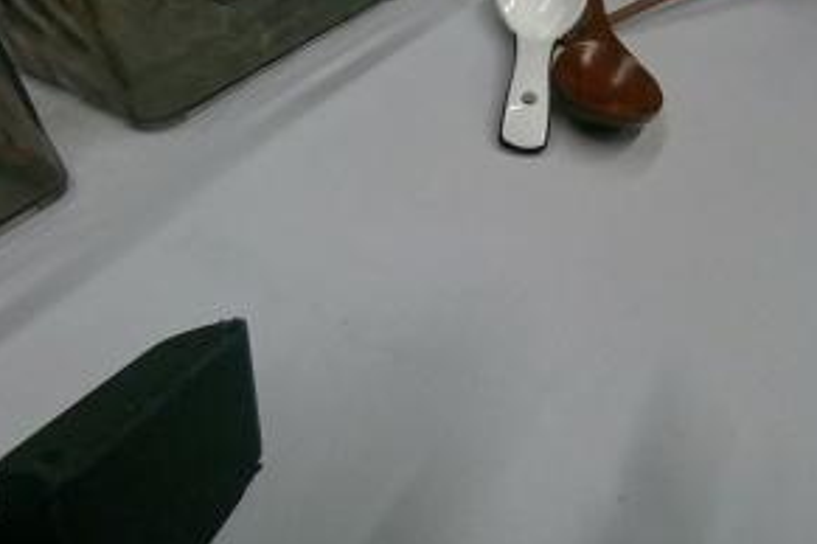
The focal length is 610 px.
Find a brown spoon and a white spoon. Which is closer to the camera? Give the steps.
Brown spoon: pixel (607, 85), depth ≈ 21.4 cm
White spoon: pixel (526, 1), depth ≈ 26.7 cm
Compare the depths: 21.4 < 26.7
Closer: brown spoon
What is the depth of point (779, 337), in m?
0.173
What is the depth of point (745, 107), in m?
0.252
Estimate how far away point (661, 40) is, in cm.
28.5
